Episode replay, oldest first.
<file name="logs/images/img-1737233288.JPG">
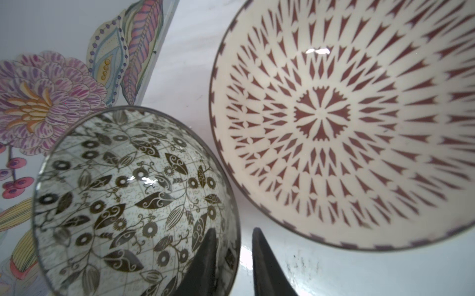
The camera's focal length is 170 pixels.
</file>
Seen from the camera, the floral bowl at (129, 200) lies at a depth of 122 mm.
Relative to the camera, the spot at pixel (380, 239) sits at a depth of 62 mm.
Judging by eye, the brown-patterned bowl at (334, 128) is 105 mm from the camera.
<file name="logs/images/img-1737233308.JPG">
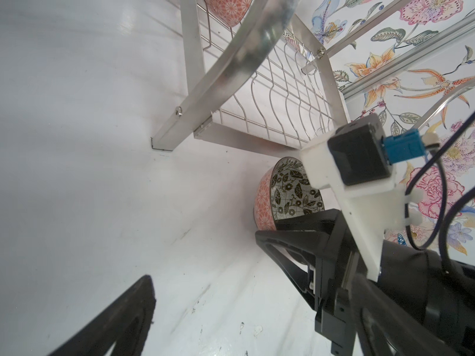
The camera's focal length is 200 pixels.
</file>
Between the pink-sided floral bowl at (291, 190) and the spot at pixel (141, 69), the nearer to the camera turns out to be the spot at pixel (141, 69).
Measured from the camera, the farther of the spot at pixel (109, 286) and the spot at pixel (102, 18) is the spot at pixel (102, 18).
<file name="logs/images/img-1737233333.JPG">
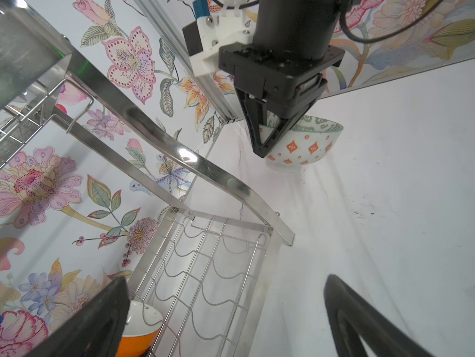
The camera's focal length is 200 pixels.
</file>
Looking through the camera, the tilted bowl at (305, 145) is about 197 mm away.
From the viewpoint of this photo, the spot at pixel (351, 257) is 269 mm away.
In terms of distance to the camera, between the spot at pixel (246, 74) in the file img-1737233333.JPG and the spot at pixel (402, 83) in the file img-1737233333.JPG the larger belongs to the spot at pixel (402, 83) in the file img-1737233333.JPG.
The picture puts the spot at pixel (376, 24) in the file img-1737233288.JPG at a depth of 84 mm.
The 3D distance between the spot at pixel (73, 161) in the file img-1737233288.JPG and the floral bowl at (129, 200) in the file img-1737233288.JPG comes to 41 mm.
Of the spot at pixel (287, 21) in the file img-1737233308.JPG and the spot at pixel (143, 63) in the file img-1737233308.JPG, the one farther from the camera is the spot at pixel (143, 63) in the file img-1737233308.JPG.
